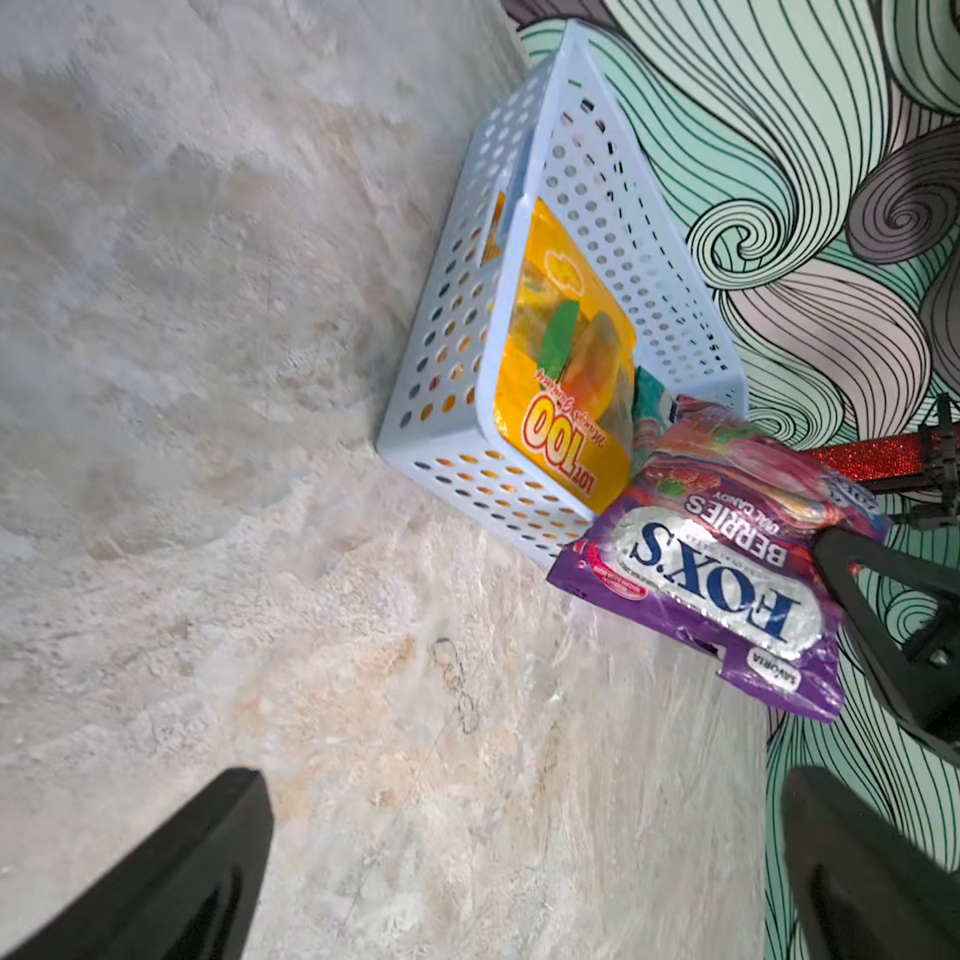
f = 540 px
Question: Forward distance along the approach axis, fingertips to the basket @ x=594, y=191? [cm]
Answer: That'd be 37.6 cm.

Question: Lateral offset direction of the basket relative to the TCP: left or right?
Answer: Going by the photo, right.

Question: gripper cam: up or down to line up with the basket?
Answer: Looks like up.

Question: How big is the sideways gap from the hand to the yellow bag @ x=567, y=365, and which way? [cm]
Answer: Approximately 2.5 cm right.

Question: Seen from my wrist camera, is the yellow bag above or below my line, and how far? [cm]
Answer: Approximately 1.0 cm up.

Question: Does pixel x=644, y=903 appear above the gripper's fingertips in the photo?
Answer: No.

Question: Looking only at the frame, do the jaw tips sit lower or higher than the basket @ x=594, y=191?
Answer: The jaw tips are lower in the frame.

